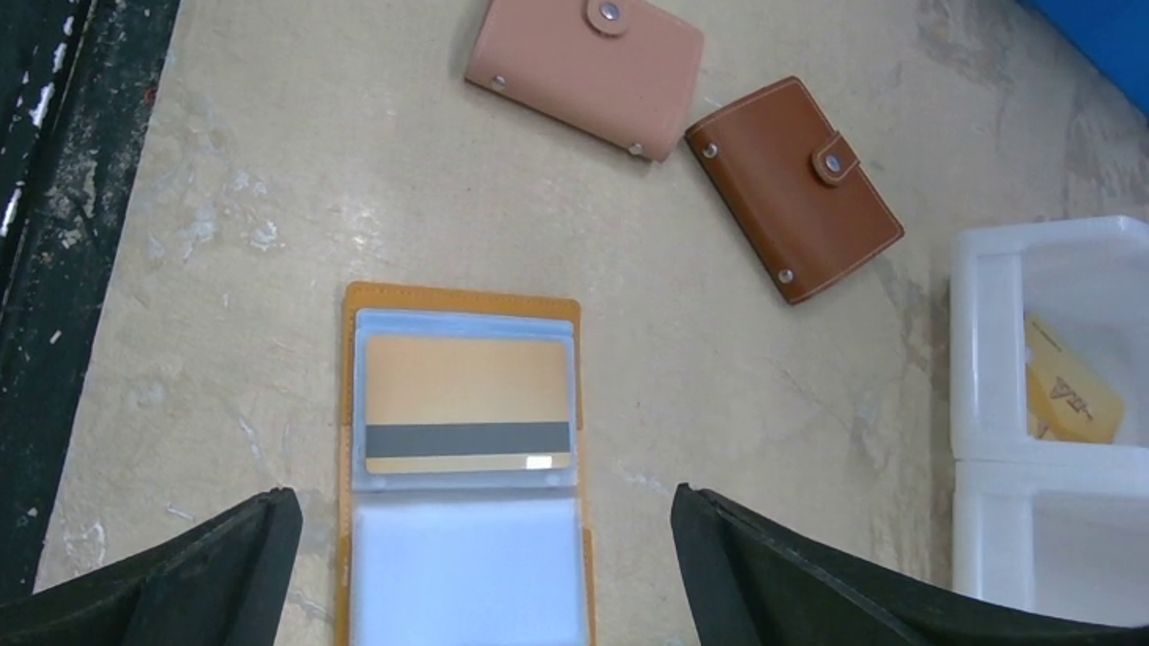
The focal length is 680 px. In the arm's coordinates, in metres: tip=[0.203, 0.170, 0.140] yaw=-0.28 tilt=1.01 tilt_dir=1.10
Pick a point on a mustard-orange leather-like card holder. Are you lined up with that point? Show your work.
Mustard-orange leather-like card holder: pixel (462, 494)
Where the gripper would land, going straight down: (391, 521)
Gap right in the image ≈ 0.029 m
Gap up in the image ≈ 0.010 m
Image right, in the arm's axes = (cos(yaw), sin(yaw)) = (cos(-0.28), sin(-0.28)) = (0.961, -0.276)
Image up, in the arm's axes = (-sin(yaw), cos(yaw)) = (0.276, 0.961)
Move = gap right × image right + gap up × image up = 0.029 × (0.961, -0.276) + 0.010 × (0.276, 0.961) = (0.031, 0.002) m
Target = tip + move = (0.203, 0.170) + (0.031, 0.002) = (0.234, 0.172) m
Distance to move = √(0.031² + 0.002²) = 0.031 m
Lined up (within 0.02 m)? 0.031 ≥ 0.02, so no
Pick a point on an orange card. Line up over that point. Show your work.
Orange card: pixel (467, 403)
Where the gripper would land, going straight down: (391, 521)
Gap right in the image ≈ 0.030 m
Gap up in the image ≈ 0.047 m
Image right, in the arm's axes = (cos(yaw), sin(yaw)) = (cos(-0.28), sin(-0.28)) = (0.961, -0.276)
Image up, in the arm's axes = (-sin(yaw), cos(yaw)) = (0.276, 0.961)
Move = gap right × image right + gap up × image up = 0.030 × (0.961, -0.276) + 0.047 × (0.276, 0.961) = (0.042, 0.037) m
Target = tip + move = (0.203, 0.170) + (0.042, 0.037) = (0.245, 0.207) m
Distance to move = √(0.042² + 0.037²) = 0.056 m
Lined up before the move (within 0.02 m)? 0.056 ≥ 0.02, so no
